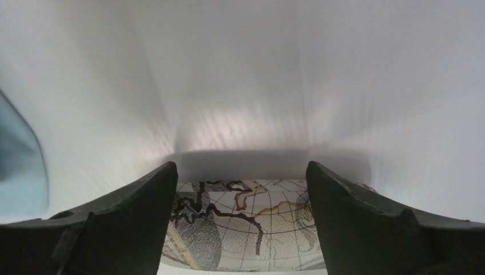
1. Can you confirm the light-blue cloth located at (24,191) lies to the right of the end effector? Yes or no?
no
